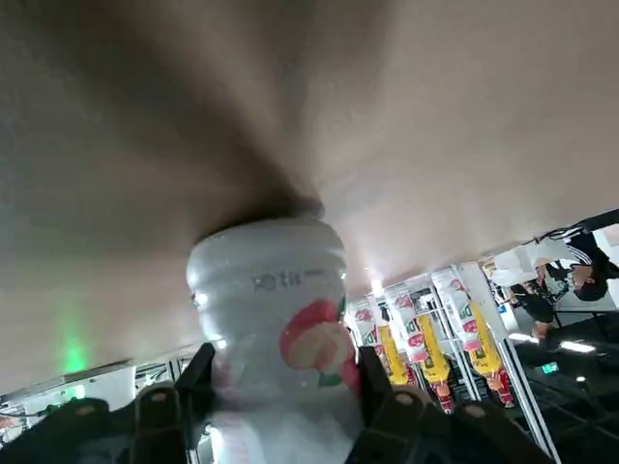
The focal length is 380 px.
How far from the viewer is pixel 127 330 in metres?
0.317

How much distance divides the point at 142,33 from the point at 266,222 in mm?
74

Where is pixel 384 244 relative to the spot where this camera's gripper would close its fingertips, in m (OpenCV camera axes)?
(0.063, -0.046, 0.125)

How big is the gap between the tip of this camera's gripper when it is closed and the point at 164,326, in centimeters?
24.8

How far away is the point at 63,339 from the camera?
26.8 cm

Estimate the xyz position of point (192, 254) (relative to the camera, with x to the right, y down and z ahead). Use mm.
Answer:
(-39, 6, 125)

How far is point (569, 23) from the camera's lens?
0.249ft

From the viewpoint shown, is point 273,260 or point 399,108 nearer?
point 399,108

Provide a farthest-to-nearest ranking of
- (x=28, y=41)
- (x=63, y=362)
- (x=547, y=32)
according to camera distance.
(x=63, y=362), (x=547, y=32), (x=28, y=41)

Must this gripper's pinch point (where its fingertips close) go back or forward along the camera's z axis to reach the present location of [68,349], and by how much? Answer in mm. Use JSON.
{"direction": "forward", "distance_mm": 174}

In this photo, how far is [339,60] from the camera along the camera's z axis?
0.066 m

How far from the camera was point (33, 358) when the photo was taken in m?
0.317

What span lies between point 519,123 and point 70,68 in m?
0.124

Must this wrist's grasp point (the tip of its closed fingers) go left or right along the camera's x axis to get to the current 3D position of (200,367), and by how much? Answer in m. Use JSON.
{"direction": "left", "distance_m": 0.028}

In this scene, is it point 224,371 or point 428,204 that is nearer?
point 224,371

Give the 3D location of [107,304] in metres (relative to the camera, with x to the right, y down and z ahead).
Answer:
(-0.109, 0.036, 0.200)

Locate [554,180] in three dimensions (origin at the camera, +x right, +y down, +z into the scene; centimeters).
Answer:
(15.4, -3.6, 23.5)

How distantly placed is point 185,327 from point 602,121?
41.3 centimetres

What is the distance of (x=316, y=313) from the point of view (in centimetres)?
11.3

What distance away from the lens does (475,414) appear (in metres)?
0.096

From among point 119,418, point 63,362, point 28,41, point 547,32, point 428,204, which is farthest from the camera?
point 63,362

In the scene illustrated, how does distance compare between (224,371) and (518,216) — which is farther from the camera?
(518,216)

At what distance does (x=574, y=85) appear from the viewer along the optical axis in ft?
0.346

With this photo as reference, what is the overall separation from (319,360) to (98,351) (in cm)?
40.3

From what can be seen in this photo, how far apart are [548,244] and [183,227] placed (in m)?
1.107

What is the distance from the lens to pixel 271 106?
7.4 centimetres

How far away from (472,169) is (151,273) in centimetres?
14.5
